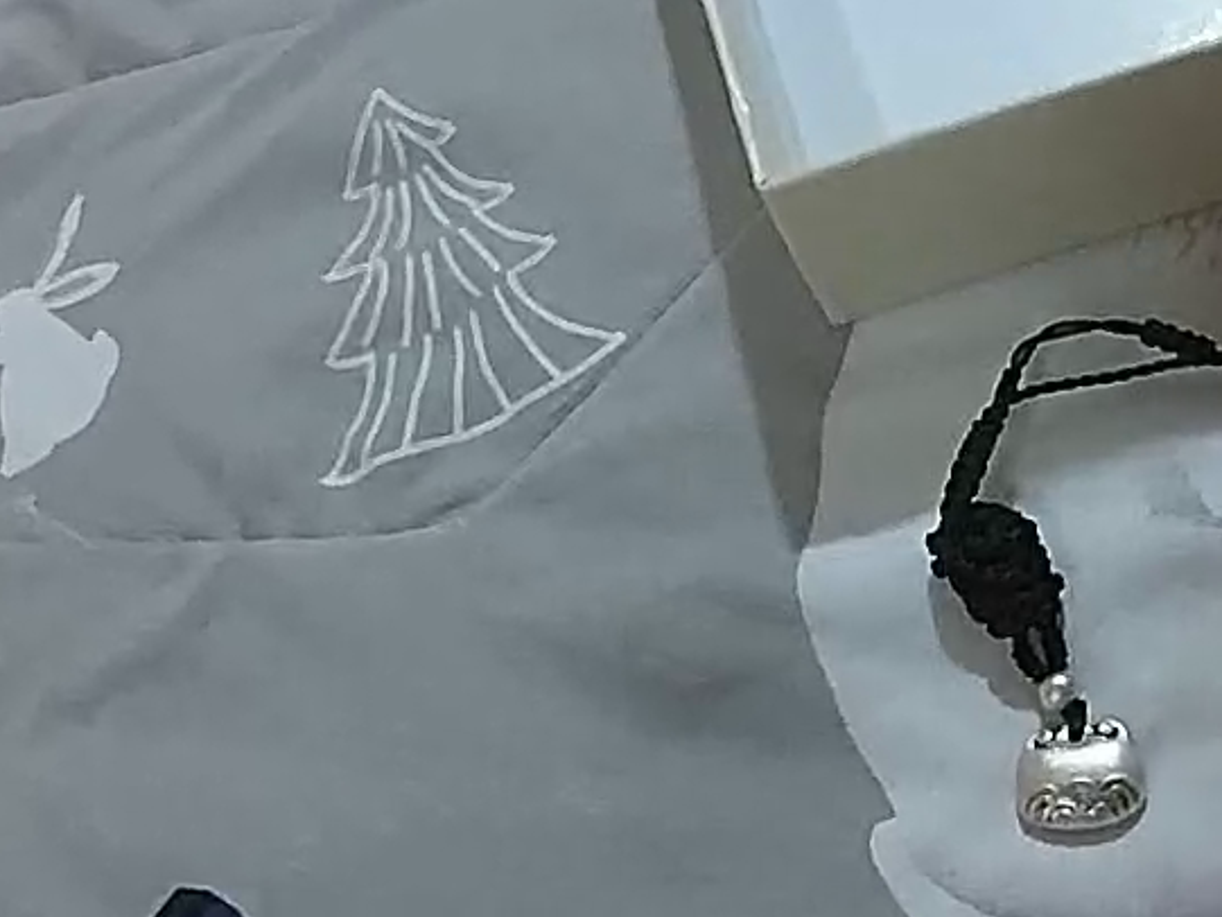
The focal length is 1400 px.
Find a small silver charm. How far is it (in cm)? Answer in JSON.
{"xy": [1085, 787], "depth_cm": 16.3}
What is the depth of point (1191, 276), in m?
0.186
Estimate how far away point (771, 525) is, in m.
0.190
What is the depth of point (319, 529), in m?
0.212
